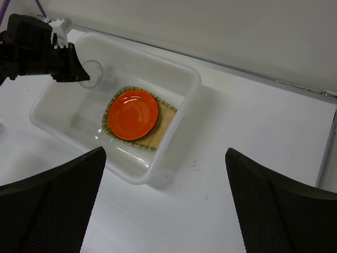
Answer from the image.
- Would the hand remain short of the bin at (192,89) following a 0.7 m forward move along its axis?
= no
- do i go right to grab the bin at (192,89)?
= yes
